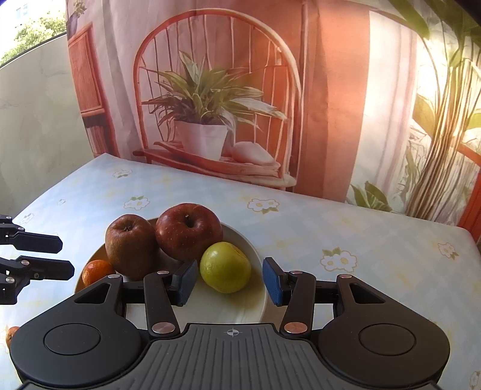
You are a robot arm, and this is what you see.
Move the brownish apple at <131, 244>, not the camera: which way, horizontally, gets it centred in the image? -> right
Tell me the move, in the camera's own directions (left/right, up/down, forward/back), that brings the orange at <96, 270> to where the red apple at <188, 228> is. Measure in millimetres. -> right: 92 millimeters, up: 42 millimeters and forward: 23 millimeters
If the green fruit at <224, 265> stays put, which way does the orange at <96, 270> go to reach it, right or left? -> right
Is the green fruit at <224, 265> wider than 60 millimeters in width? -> no
